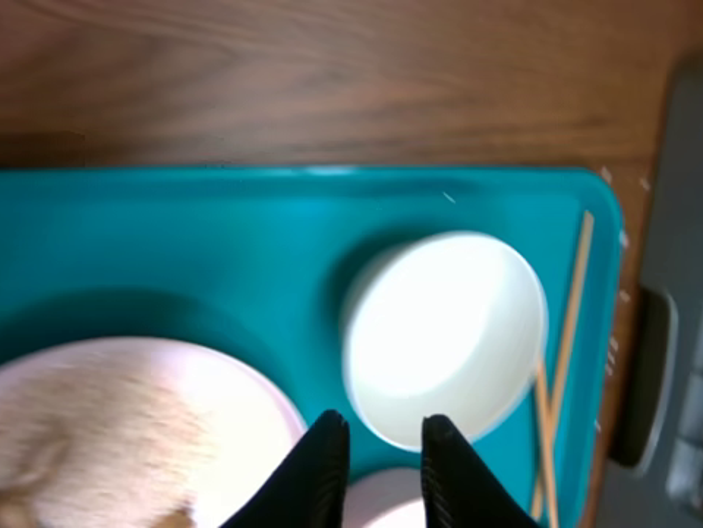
Tell me whether the teal tray seen at x=207, y=257 sits left of the fingers. True or false?

true

What's the lateral misalignment of the white bowl seen at x=445, y=316 relative to the jaws? Give it in cm.

4 cm to the right

How far must the jaws travel forward to reach the level of the white bowl seen at x=445, y=316? Give it in cm.

18 cm

Approach-axis distance from fingertips to the teal tray seen at x=207, y=257, please. Give it in cm.

14 cm

